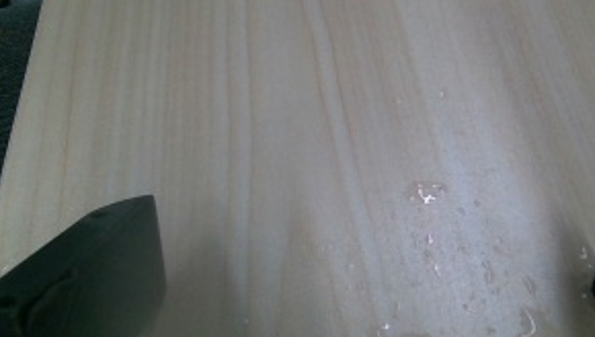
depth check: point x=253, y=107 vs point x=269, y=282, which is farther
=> The more distant is point x=253, y=107.
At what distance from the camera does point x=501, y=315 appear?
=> Estimated at 0.089 meters.
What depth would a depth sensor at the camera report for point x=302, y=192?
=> I'd say 0.107 meters.
